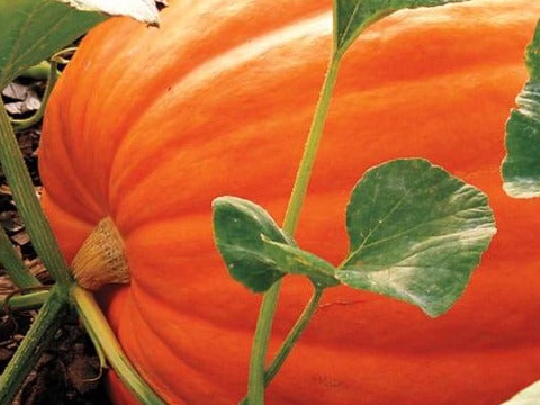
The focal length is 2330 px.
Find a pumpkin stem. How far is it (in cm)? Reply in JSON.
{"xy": [101, 258], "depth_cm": 192.5}
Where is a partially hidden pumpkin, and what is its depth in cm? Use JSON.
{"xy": [252, 149], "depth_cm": 183.0}
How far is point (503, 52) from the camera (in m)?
1.857
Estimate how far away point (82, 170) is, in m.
1.962
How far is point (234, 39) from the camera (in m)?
1.874
